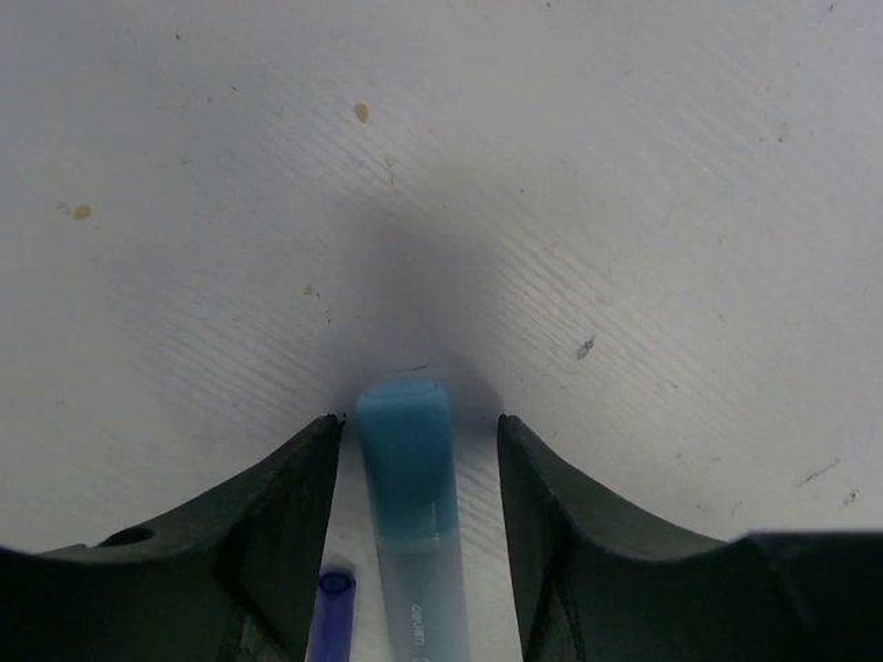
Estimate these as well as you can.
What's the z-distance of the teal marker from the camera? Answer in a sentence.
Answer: It's 13.4 cm away.
